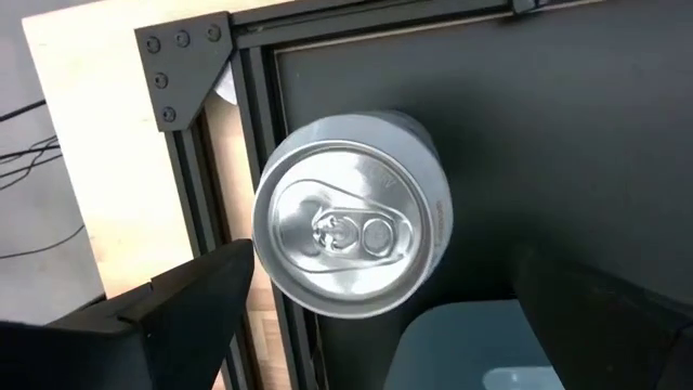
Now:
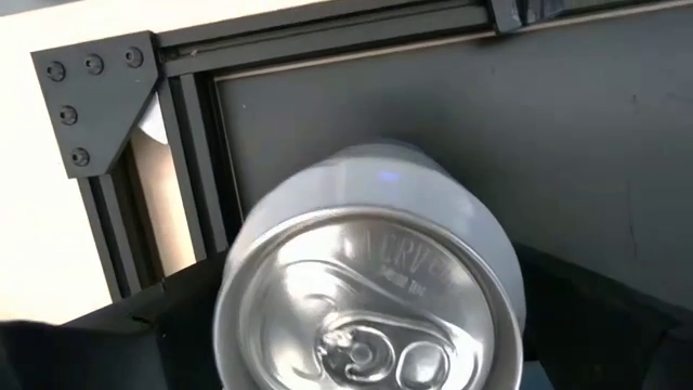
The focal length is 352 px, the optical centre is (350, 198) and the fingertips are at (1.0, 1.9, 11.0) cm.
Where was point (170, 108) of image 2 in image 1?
[240, 75]
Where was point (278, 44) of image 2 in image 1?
[328, 23]
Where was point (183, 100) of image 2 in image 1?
[251, 68]
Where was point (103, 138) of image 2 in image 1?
[186, 99]
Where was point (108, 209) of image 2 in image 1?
[187, 158]
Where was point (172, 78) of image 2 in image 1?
[243, 50]
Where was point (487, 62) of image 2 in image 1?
[507, 39]
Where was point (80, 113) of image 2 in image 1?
[170, 78]
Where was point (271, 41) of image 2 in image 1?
[322, 20]
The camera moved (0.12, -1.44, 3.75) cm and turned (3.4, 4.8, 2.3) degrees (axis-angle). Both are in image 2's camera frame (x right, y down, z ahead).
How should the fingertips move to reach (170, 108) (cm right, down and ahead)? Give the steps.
Match in image 1: (240, 75)
Lens distortion: small
With the camera's turn undone = (240, 75) rotated by (-3.4, -4.8, -2.3) degrees = (205, 100)
Parallax in x = 205 - 170 = 35 px
Pixels from centre = 205 - 350 = -145 px
Depth = (focal length · move right - pixels from centre · move ahead) / parallax = (352 · 0.12 - (-145) · 3.75) / 35 = (42.24 - (-543.75)) / 35 = 585.99 / 35 = 16.7 cm
Right of the camera = (x - centre x) · depth / focal length = (170 - 350) · 16.7 / 352 = -8.5 cm
Down from the camera = (y - centre y) · depth / focal length = (108 - 198) · 16.7 / 352 = -4.3 cm
From the fingertips = (right, down, depth) - fingertips = (-8.5, -4.3, 16.7) - (1.0, 1.9, 11.0) = (-9.5, -6.2, 5.7) cm
Is that point where the fingertips would close? no
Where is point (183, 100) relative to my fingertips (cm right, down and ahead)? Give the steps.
Match in image 1: (251, 68)
Lens distortion: small
With the camera's turn undone = (251, 68) rotated by (-3.4, -4.8, -2.3) degrees = (216, 93)
Parallax in x = 216 - 183 = 33 px
Pixels from centre = 216 - 350 = -134 px
Depth = (focal length · move right - pixels from centre · move ahead) / parallax = (352 · 0.12 - (-134) · 3.75) / 33 = (42.24 - (-502.5)) / 33 = 544.74 / 33 = 16.5 cm
Right of the camera = (x - centre x) · depth / focal length = (183 - 350) · 16.5 / 352 = -7.8 cm
Down from the camera = (y - centre y) · depth / focal length = (100 - 198) · 16.5 / 352 = -4.6 cm
From the fingertips = (right, down, depth) - fingertips = (-7.8, -4.6, 16.5) - (1.0, 1.9, 11.0) = (-8.8, -6.5, 5.5) cm
Is that point where the fingertips would close? no
